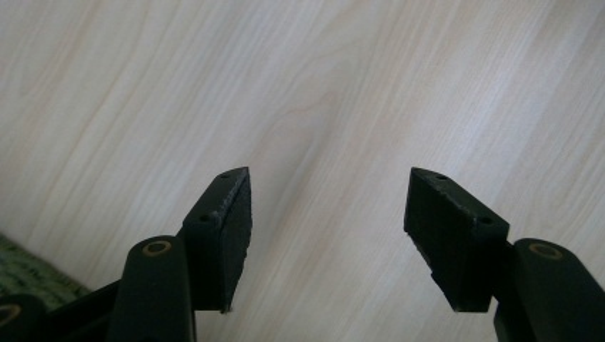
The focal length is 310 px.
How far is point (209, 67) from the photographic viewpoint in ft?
0.670

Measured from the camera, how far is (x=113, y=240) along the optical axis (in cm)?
20.8

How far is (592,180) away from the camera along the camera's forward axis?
0.199 meters

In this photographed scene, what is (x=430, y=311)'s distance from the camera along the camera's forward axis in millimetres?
203

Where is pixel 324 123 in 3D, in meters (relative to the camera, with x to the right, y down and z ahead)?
(0.014, -0.031, 0.203)

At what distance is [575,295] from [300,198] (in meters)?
0.159

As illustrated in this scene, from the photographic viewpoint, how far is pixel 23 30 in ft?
0.679

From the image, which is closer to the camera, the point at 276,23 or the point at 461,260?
the point at 461,260

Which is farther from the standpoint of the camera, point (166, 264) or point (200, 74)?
point (200, 74)

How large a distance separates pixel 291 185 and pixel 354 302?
0.088 m

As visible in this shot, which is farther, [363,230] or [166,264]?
[363,230]

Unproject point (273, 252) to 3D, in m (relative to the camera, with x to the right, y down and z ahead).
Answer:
(-0.019, 0.054, 0.205)

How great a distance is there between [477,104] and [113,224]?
0.834 ft

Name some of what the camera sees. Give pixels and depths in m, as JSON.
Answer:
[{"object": "counter", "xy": [343, 91], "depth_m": 0.202}]

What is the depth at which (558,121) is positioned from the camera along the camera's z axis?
19.9 cm

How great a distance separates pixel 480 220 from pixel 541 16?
20.5 cm

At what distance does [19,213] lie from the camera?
0.209 metres

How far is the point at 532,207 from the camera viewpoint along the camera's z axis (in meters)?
0.201
